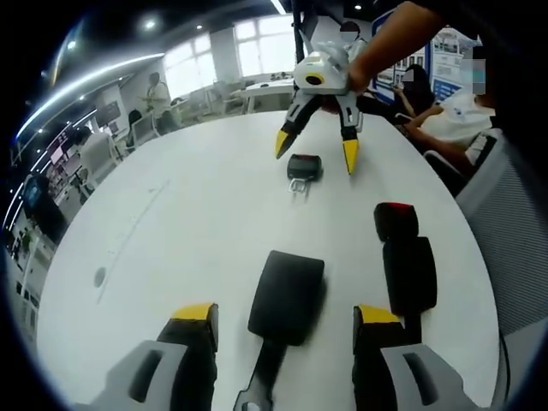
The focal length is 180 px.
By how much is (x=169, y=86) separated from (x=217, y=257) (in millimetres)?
5443

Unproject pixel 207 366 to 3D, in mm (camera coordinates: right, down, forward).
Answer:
(-35, 69, 59)

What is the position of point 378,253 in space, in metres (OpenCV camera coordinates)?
(0.104, 0.037, 0.172)

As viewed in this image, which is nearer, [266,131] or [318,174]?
[318,174]

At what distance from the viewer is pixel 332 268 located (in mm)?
169

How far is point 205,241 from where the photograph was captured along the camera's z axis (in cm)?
20.8

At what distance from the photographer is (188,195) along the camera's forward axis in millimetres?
278

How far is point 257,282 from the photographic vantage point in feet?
0.544

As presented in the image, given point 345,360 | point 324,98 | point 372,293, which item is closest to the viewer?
point 345,360

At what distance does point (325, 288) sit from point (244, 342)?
89mm

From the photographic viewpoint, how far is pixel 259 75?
117.37 inches

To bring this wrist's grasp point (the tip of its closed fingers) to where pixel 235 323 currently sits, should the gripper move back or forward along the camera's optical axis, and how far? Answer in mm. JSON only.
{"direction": "forward", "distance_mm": 24}

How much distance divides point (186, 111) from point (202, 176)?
4.016 meters

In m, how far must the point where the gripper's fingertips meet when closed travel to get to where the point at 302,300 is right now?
0.016

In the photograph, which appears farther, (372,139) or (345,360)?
(372,139)

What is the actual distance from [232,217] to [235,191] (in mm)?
55

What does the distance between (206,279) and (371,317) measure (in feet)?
0.515

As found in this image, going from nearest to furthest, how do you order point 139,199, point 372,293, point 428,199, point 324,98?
1. point 372,293
2. point 428,199
3. point 324,98
4. point 139,199

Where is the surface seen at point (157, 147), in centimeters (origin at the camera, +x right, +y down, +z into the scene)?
(-48.5, -28.0, 54.1)

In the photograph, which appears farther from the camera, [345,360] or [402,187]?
[402,187]

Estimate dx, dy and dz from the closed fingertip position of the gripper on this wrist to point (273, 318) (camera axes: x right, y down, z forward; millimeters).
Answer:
(-10, 13, 3)

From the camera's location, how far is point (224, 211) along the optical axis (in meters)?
0.239

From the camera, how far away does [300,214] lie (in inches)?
8.74

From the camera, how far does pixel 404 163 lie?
0.957 ft

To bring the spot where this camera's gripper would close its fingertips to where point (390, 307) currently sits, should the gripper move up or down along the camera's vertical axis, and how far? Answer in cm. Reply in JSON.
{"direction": "down", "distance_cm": 2.3}

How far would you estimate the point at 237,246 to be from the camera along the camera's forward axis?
0.198 metres

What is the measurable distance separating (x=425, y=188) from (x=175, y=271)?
0.393m
